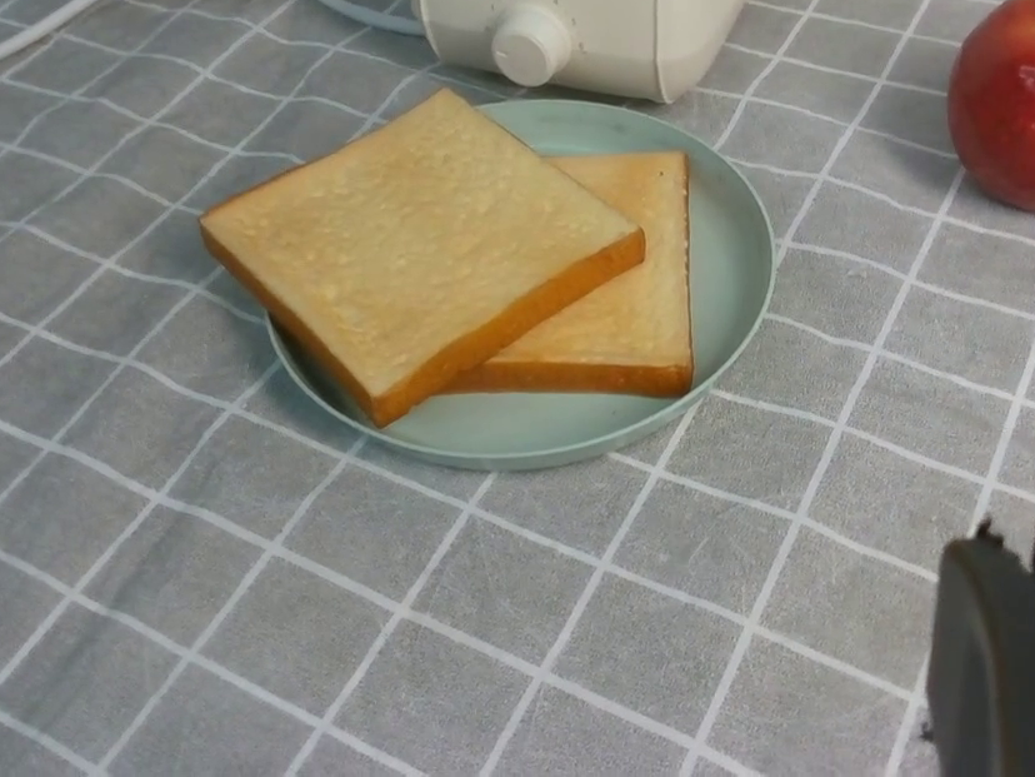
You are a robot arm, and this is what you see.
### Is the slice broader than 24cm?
no

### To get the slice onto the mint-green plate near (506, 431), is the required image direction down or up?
down

